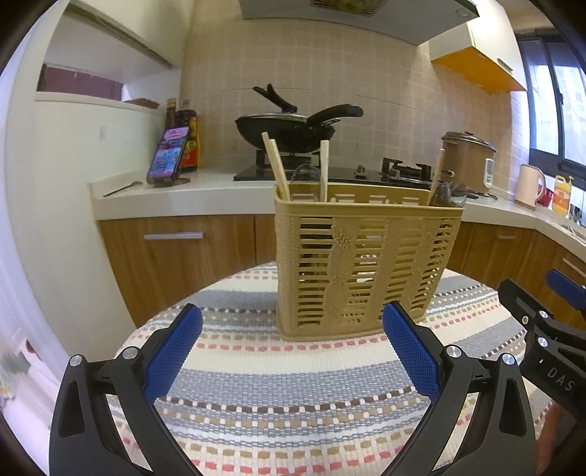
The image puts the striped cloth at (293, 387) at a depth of 16.8 cm.
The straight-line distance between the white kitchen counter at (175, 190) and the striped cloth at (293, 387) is 38.5 cm.
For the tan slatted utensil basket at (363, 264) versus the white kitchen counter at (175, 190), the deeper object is the white kitchen counter.
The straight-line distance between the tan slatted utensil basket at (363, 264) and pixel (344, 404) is 12.4 cm.
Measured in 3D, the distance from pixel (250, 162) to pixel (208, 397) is 92.8 cm.
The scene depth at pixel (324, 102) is 84.6 cm.
